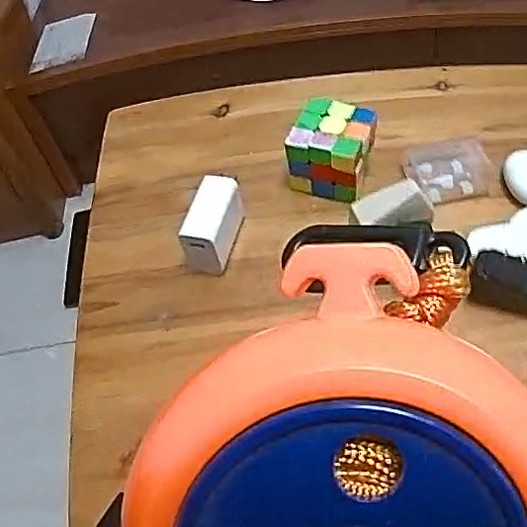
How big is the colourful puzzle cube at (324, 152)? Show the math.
Real size: about 7.6 cm
Edges: (312, 195), (341, 100)
Apparent size = sqrt((341 - 312)^2 + (195 - 100)^2) = 99 px
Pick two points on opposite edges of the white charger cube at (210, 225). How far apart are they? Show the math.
Real size: about 7.2 cm
Edges: (196, 272), (226, 176)
Apparent size = sqrt((226 - 196)^2 + (272 - 176)^2) = 101 px
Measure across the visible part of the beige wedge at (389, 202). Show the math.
Real size: about 5.3 cm
Edges: (353, 203), (428, 201)
Apparent size = sqrt((428 - 353)^2 + (203 - 201)^2) = 75 px
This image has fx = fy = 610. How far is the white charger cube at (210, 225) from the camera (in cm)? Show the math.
Depth = focal length * real size / apparent size = 610 * 7.2 / 101 = 43.5 cm
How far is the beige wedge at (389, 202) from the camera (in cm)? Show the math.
Depth = focal length * real size / apparent size = 610 * 5.3 / 75 = 43.1 cm
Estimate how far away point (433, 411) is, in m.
0.08
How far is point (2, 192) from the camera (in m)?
1.12
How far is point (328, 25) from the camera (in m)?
1.03
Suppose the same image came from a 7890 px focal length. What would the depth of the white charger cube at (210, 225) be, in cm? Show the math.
Depth = focal length * real size / apparent size = 7890 * 7.2 / 101 = 562.5 cm
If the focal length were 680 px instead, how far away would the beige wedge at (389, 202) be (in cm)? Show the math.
Depth = focal length * real size / apparent size = 680 * 5.3 / 75 = 48.1 cm
